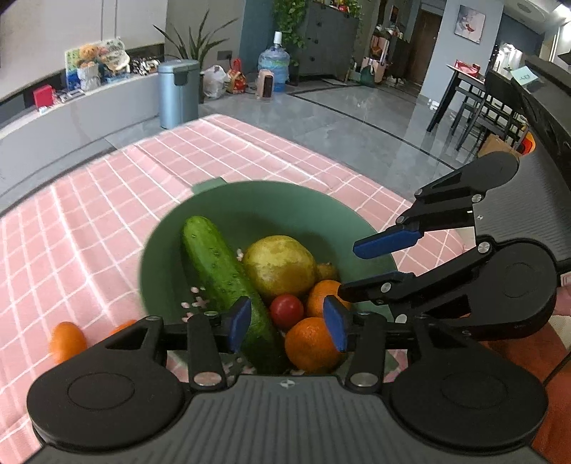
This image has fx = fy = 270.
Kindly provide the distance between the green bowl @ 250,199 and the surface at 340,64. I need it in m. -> 3.342 m
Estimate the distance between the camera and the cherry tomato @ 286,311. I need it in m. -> 0.203 m
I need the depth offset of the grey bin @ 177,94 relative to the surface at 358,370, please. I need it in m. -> 1.159 m
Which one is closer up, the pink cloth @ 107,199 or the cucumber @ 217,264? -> The cucumber
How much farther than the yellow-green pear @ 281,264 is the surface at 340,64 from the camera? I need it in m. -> 2.526 m
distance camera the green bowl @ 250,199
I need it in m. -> 0.261 m
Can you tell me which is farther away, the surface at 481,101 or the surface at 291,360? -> The surface at 481,101
